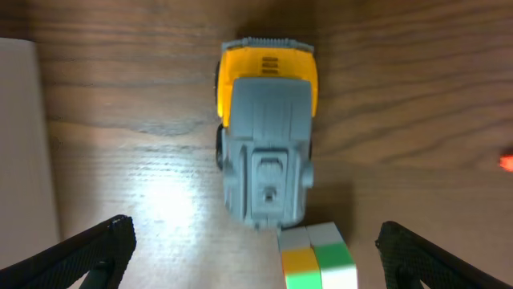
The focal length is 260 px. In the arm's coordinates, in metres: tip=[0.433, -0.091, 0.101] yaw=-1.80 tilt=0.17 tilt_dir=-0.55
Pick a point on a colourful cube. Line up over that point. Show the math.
Colourful cube: pixel (317, 263)
Going straight down, the gripper lands at: (249, 189)
Error right in the image ~ 0.048 m
Error up in the image ~ -0.070 m
Image right, in the arm's axes = (cos(yaw), sin(yaw)) = (cos(-1.80), sin(-1.80)) = (-0.227, -0.974)
Image up, in the arm's axes = (-sin(yaw), cos(yaw)) = (0.974, -0.227)
Move = error right * image right + error up * image up = 0.048 * (-0.227, -0.974) + (-0.070) * (0.974, -0.227) = (-0.079, -0.031) m
Target = tip + move = (0.433, -0.091) + (-0.079, -0.031) = (0.354, -0.122) m
Distance to move = sqrt((-0.079)**2 + (-0.031)**2) = 0.085 m
Lined up to begin with (within 0.02 m)? 0.085 >= 0.02, so no
